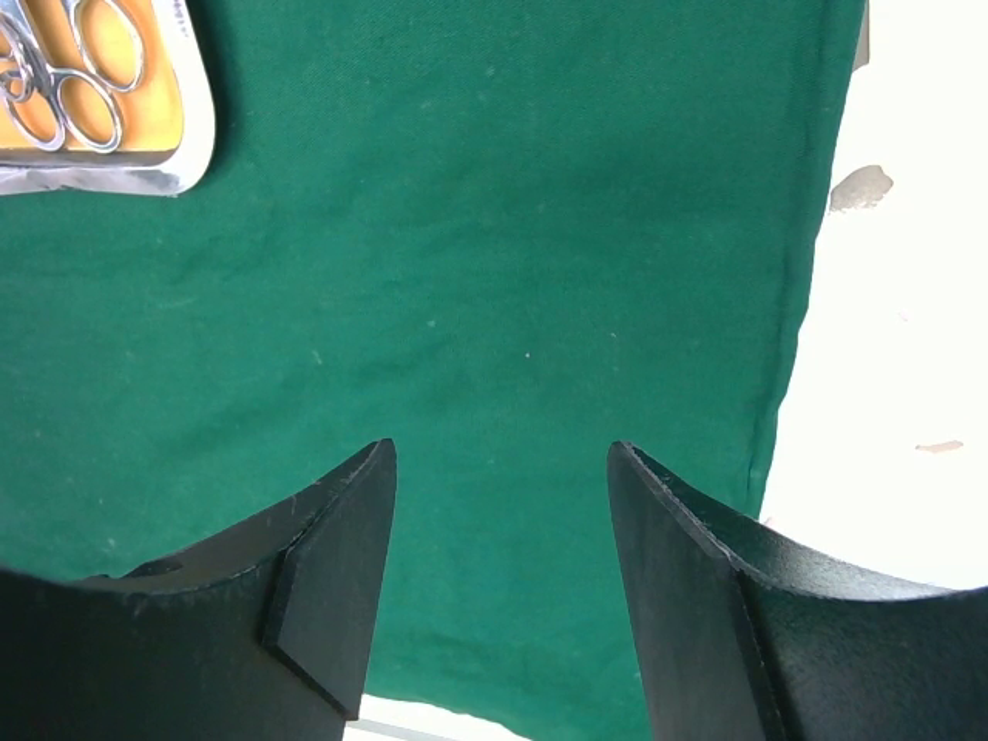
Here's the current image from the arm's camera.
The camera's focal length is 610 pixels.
Q1. Compared with the jaws, is the scissors seen at <33, 76> on the left or the right?
A1. left

Q2. How far ahead along the tool axis is the scissors seen at <33, 76> from the TCP? Use metres.
A2. 0.140 m

